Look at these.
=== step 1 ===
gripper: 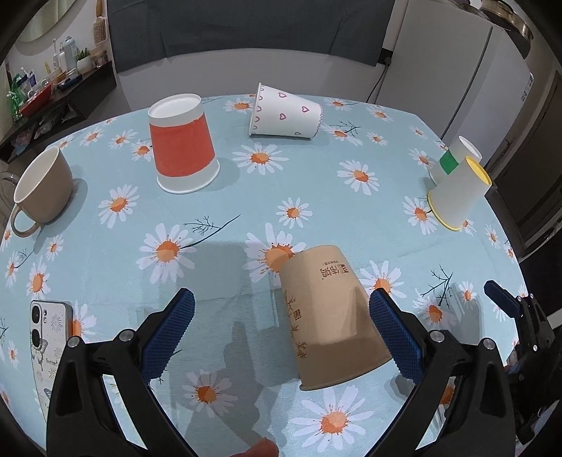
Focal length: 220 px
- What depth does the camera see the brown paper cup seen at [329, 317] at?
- 11.4 centimetres
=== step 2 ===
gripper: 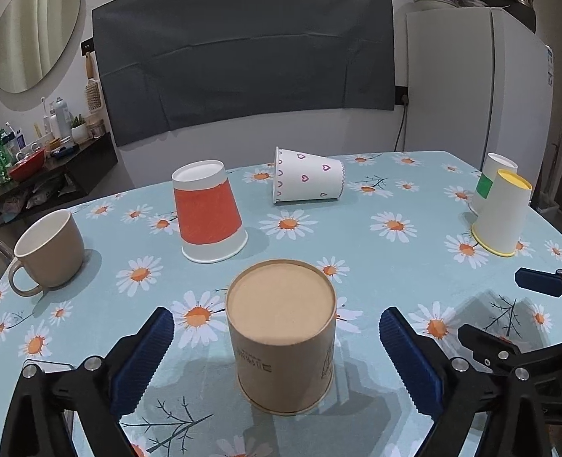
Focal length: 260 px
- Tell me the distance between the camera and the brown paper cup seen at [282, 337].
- 9.8 centimetres
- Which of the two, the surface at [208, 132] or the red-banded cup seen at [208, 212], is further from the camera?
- the surface at [208, 132]
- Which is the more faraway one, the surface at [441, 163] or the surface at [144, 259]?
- the surface at [441, 163]
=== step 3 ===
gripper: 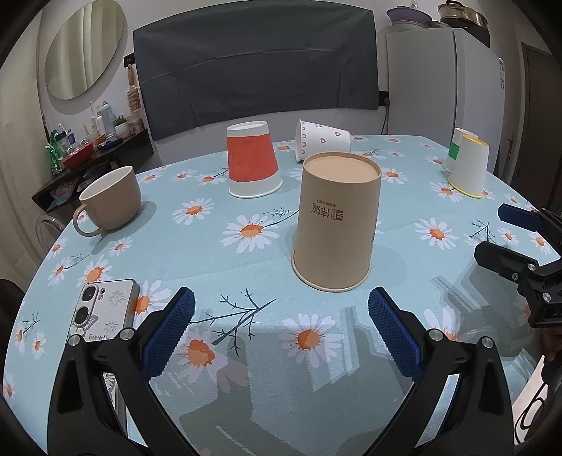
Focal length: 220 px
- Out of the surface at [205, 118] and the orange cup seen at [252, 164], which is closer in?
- the orange cup seen at [252, 164]
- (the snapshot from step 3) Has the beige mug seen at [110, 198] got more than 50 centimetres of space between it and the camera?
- no
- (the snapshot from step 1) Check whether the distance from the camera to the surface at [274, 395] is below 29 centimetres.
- yes
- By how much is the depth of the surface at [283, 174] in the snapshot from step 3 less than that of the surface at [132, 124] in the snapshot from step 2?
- 47.9 centimetres
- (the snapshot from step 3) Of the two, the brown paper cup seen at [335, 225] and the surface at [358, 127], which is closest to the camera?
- the brown paper cup seen at [335, 225]
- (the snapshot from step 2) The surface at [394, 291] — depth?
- 21.7 centimetres
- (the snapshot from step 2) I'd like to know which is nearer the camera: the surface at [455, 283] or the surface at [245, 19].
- the surface at [455, 283]
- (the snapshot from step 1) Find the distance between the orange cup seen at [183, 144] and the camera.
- 17.7 centimetres
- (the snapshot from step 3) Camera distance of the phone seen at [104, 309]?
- 13.4 centimetres
